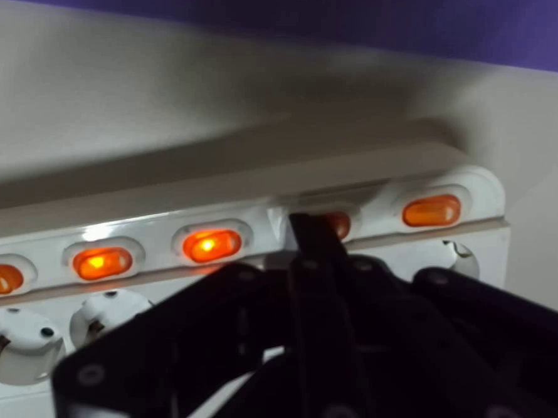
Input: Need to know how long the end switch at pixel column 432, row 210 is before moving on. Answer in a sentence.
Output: The longest side of the end switch at pixel column 432, row 210 is approximately 0.023 metres.
